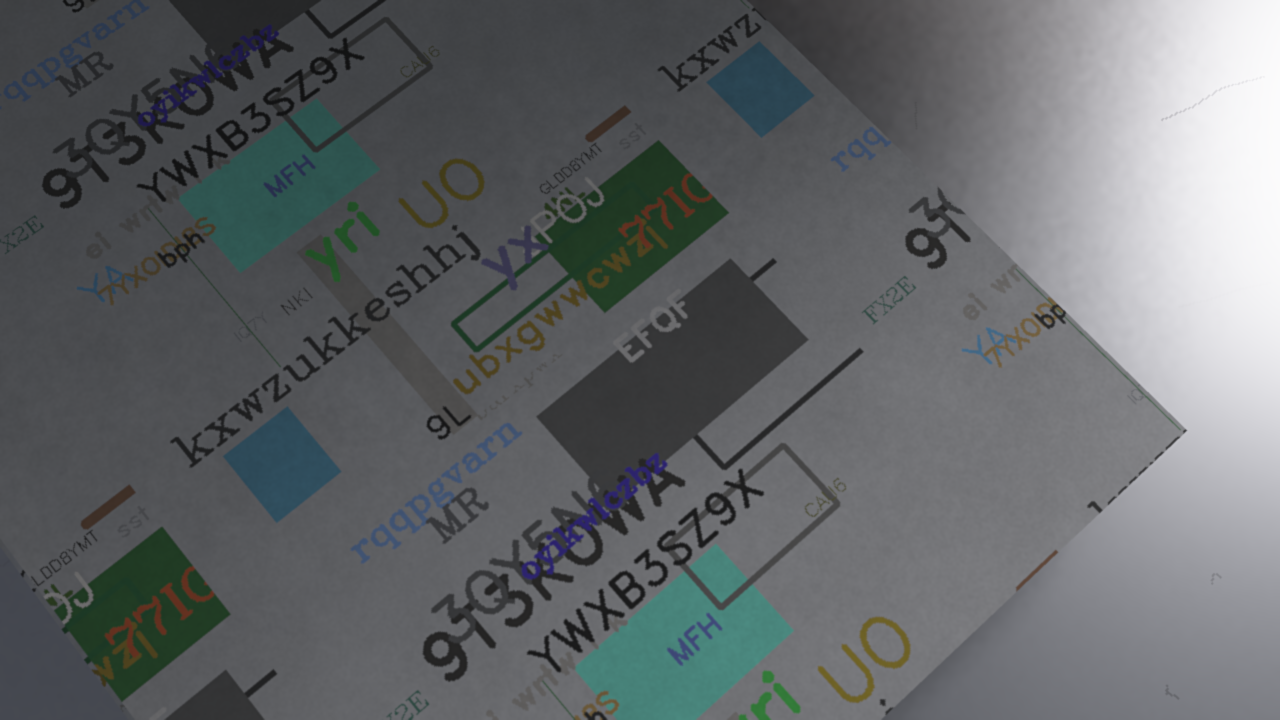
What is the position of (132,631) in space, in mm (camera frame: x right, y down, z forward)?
(-85, 45, 238)

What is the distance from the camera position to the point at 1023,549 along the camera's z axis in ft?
0.806

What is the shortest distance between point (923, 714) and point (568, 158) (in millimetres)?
122

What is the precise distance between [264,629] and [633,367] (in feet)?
0.254

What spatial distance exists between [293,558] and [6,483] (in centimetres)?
5.2

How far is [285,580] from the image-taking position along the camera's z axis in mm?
242

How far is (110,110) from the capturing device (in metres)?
0.270

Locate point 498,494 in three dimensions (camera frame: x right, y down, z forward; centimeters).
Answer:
(-2.4, 2.3, 24.7)

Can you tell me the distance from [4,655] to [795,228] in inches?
6.51

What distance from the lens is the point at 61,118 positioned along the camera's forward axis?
26.9cm

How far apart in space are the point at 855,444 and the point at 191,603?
0.117m

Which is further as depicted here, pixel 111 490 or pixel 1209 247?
pixel 1209 247

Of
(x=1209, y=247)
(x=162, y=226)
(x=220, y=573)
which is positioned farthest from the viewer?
(x=1209, y=247)

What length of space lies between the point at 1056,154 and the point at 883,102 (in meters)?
0.038

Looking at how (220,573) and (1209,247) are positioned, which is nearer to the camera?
(220,573)

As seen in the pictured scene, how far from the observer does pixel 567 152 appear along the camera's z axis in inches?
10.57

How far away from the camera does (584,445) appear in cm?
25.0

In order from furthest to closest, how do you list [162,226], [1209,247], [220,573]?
[1209,247] > [162,226] > [220,573]

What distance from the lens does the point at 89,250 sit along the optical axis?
260mm

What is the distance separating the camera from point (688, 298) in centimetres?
26.0

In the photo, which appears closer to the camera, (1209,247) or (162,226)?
(162,226)

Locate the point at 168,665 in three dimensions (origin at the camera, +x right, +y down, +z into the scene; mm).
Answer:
(-78, 51, 237)

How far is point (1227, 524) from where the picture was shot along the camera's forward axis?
0.900 ft
